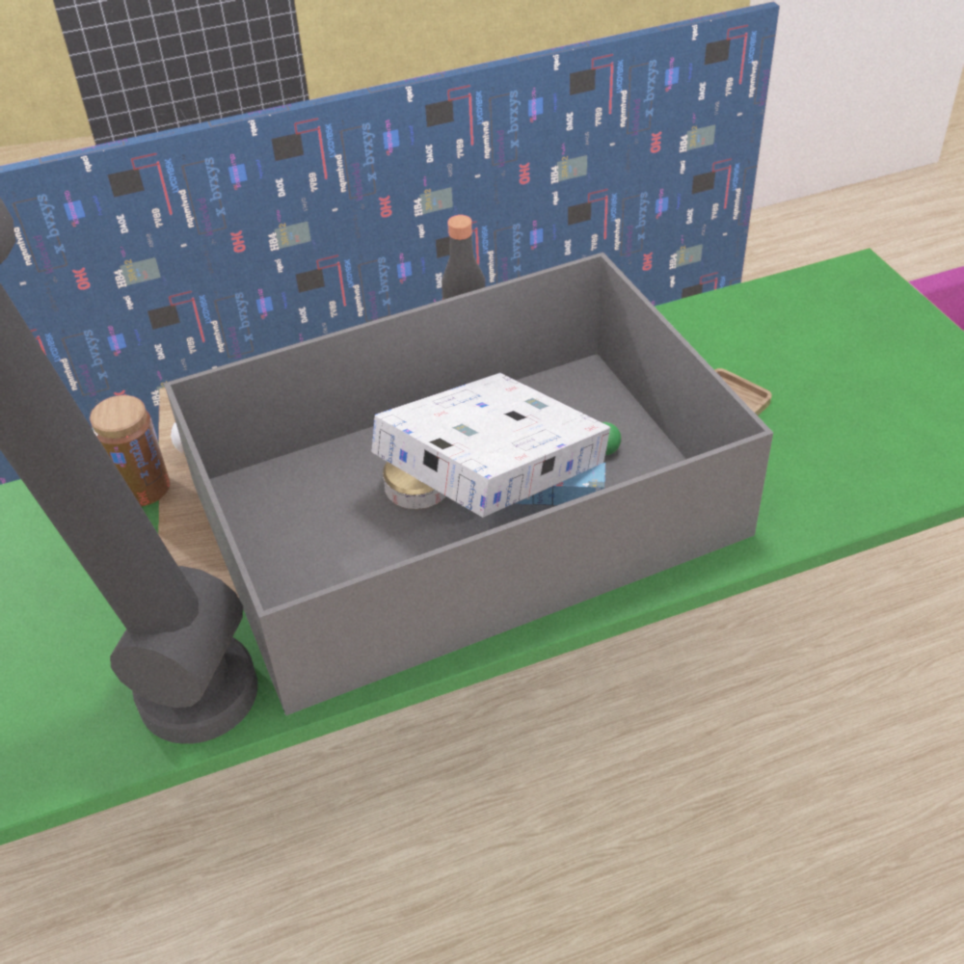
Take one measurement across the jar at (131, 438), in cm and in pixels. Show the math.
True span ≈ 14.2 cm
Opposite edges: (107, 399), (165, 492)
Apparent span = √((165 - 107)² + (492 - 399)²) = 110 px
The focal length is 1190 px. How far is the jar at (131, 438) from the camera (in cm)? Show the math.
Depth = focal length · true span / apparent span = 1190 · 14.2 / 110 = 153.6 cm
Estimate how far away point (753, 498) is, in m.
1.40
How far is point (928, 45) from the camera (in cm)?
343.2
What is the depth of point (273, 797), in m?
2.25
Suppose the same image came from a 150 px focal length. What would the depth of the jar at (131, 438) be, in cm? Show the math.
Depth = focal length · true span / apparent span = 150 · 14.2 / 110 = 19.4 cm
